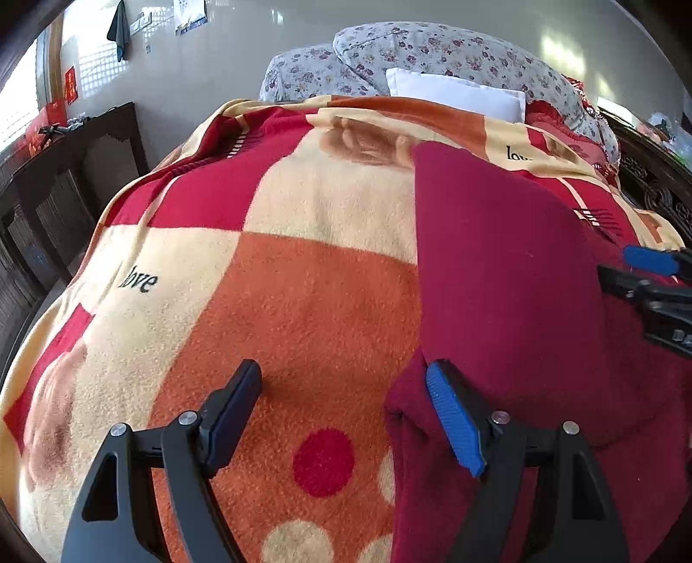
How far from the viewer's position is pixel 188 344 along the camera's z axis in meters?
0.126

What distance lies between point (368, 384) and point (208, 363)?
0.083 m

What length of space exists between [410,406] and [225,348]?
0.315 ft

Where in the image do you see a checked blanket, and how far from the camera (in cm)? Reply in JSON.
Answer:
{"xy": [303, 269], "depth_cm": 15.4}

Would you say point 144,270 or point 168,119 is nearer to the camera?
point 144,270

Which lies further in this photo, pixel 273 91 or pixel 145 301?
pixel 273 91

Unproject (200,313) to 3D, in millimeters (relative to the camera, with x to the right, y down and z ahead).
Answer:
(-83, 13, 138)

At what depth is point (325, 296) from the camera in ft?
0.482

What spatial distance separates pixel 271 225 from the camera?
0.552ft

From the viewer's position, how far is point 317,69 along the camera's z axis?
0.579 m

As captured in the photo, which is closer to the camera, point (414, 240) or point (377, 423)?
point (377, 423)

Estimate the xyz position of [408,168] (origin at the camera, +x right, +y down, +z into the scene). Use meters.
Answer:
(0.054, -0.104, 0.204)

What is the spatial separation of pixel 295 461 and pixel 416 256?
129mm

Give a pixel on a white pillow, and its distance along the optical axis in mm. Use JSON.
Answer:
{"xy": [454, 93], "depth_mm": 503}

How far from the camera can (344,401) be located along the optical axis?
0.391 ft

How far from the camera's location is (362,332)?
139 mm

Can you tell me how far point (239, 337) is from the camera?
0.132m

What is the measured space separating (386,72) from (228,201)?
692 millimetres

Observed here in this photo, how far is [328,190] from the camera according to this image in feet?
0.563

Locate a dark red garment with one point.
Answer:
[510, 277]
